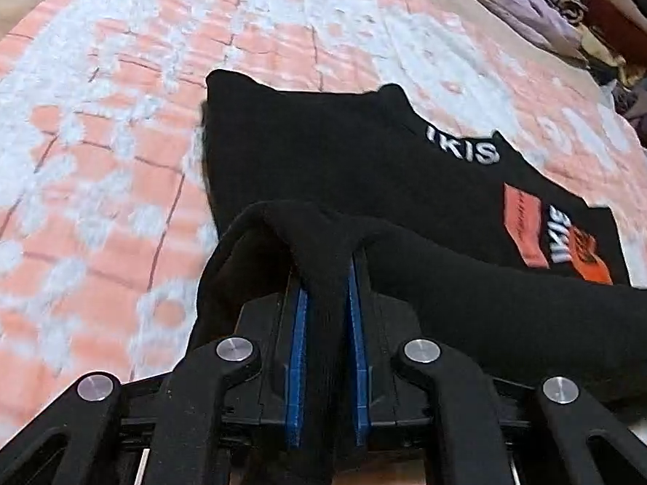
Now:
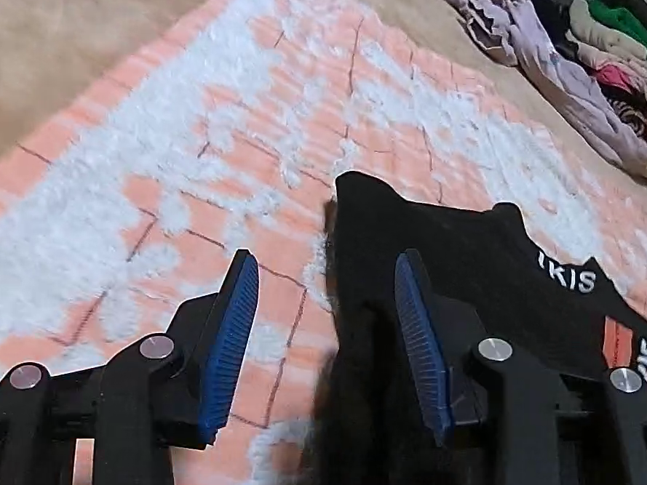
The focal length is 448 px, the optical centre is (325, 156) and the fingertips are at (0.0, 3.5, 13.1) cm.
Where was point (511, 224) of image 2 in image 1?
[395, 102]
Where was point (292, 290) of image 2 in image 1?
[172, 177]
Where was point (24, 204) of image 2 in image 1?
out of view
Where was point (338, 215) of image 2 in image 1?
[209, 110]
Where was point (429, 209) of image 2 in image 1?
[303, 95]
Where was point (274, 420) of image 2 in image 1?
[156, 283]
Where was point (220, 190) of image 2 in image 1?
[108, 105]
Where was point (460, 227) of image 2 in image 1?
[338, 111]
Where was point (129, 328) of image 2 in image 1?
[38, 223]
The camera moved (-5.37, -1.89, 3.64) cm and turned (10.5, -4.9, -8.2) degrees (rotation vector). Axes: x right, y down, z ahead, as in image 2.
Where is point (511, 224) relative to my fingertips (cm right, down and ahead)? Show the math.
In image 1: (395, 102)
Lens distortion: too large to triangulate
Estimated depth ≈ 30.9 cm
Right of the camera ≈ 13.8 cm
Down from the camera ≈ 5.1 cm
Offset = (right, down, depth) − fingertips = (13.8, 5.1, 30.9) − (0.0, 3.5, 13.1) = (13.8, 1.6, 17.8) cm
Between the fingers? no
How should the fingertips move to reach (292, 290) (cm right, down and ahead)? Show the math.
In image 1: (172, 177)
Lens distortion: too large to triangulate
Estimated depth ≈ 20.4 cm
Right of the camera ≈ -1.6 cm
Down from the camera ≈ 6.3 cm
Offset = (right, down, depth) − fingertips = (-1.6, 6.3, 20.4) − (0.0, 3.5, 13.1) = (-1.6, 2.8, 7.3) cm
Between the fingers? no
